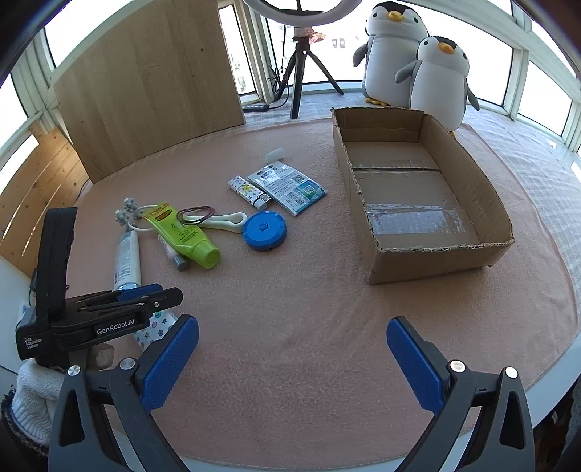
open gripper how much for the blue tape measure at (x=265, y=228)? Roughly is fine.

Approximately 5 cm.

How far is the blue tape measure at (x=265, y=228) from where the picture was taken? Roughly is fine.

Approximately 25 cm.

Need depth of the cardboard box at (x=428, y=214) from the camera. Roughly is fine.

Approximately 23 cm.

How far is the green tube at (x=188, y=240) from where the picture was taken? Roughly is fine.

Approximately 24 cm.

